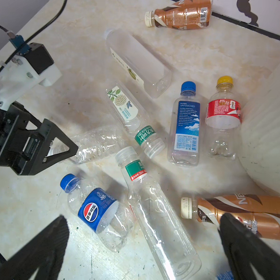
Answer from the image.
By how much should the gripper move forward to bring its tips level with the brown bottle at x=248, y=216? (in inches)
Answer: About 3.6 inches
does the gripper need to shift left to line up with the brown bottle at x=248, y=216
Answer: No
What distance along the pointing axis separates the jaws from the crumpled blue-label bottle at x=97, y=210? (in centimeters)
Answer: About 11.3 centimeters
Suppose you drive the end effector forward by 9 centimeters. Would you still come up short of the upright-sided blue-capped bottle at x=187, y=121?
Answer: Yes
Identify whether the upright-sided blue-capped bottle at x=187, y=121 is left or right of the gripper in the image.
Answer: Right
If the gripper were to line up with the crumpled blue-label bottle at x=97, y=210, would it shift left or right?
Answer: Left
